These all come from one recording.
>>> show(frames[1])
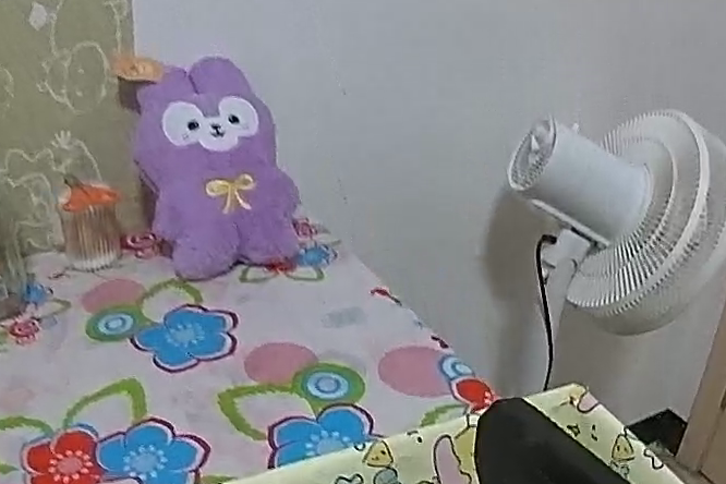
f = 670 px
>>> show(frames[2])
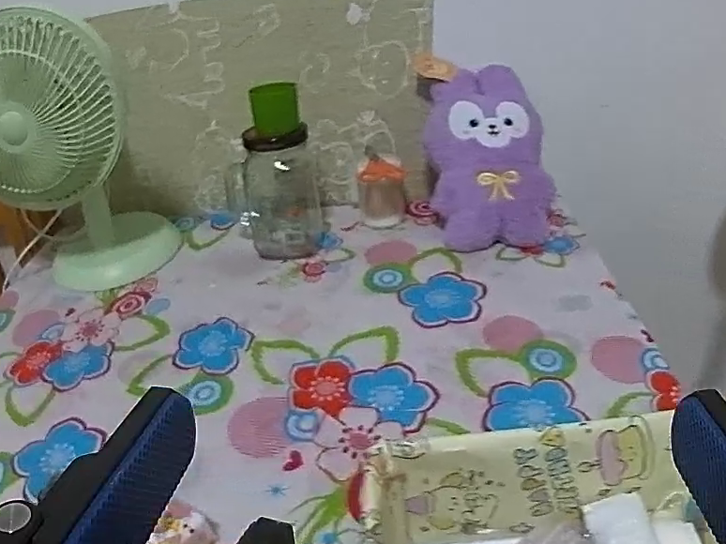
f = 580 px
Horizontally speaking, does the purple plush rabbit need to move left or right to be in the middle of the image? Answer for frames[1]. right
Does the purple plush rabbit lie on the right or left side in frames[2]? right
